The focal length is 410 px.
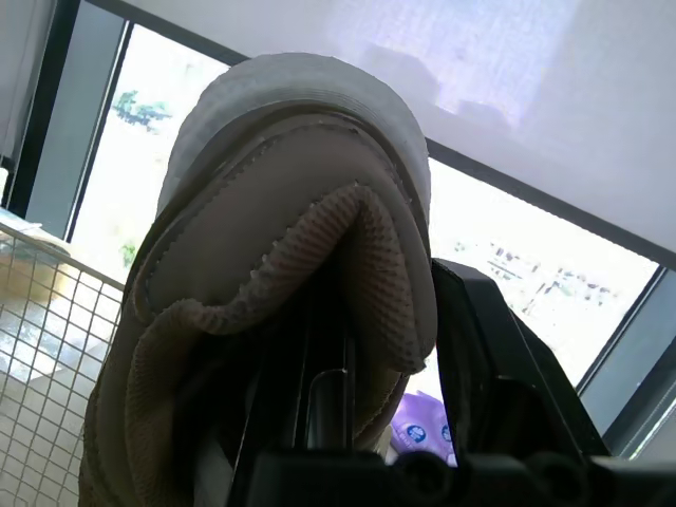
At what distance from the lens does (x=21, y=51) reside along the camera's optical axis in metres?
0.882

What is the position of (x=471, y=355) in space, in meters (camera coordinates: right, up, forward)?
(0.021, -0.016, 0.065)

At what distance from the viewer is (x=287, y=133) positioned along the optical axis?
0.223ft

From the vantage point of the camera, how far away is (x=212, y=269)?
6.4 centimetres

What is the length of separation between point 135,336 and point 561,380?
6.8 centimetres

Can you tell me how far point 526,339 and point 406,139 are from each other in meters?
0.048

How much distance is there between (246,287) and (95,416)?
0.151ft

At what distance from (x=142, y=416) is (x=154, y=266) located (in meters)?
0.025

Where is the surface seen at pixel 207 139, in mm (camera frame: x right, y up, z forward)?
(-27, 24, 87)

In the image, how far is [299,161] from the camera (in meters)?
0.063

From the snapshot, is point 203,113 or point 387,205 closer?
point 387,205

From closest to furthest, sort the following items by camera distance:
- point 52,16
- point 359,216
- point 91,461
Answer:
point 359,216 < point 91,461 < point 52,16

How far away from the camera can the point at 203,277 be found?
6.4 cm

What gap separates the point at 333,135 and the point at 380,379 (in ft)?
0.140

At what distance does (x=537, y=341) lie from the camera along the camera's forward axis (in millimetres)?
67

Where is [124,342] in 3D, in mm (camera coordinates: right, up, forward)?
(-36, -15, 70)

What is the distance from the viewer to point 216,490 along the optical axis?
2.61 inches

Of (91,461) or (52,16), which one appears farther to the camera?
(52,16)

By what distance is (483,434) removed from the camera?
0.210 ft

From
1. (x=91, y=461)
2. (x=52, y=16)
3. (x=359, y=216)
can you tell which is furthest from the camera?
(x=52, y=16)

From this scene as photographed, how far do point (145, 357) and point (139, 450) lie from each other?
2.0 centimetres

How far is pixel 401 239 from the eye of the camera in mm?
64

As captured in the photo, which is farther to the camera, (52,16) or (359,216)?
(52,16)
